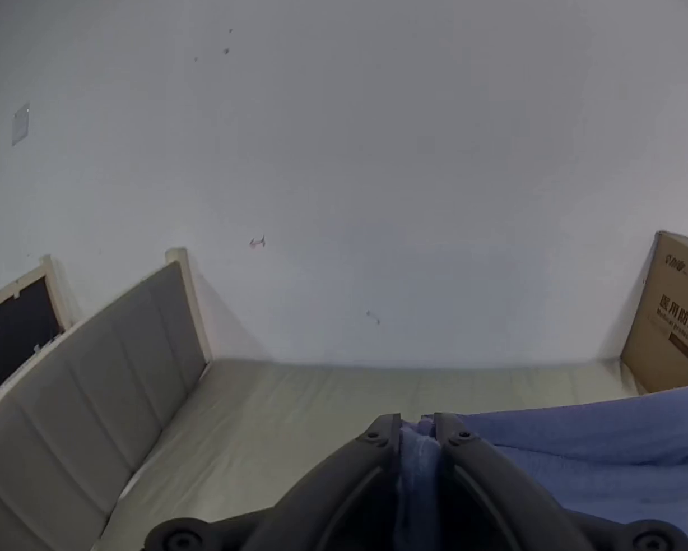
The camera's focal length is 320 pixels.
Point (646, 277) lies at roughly 71.6 centimeters from the camera.
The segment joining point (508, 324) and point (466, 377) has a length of 20.8 centimeters.
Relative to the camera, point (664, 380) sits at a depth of 58.0 centimeters.
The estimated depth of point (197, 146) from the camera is 82.0 centimeters.
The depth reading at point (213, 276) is 96.5 centimeters.
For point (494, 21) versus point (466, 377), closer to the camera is point (494, 21).
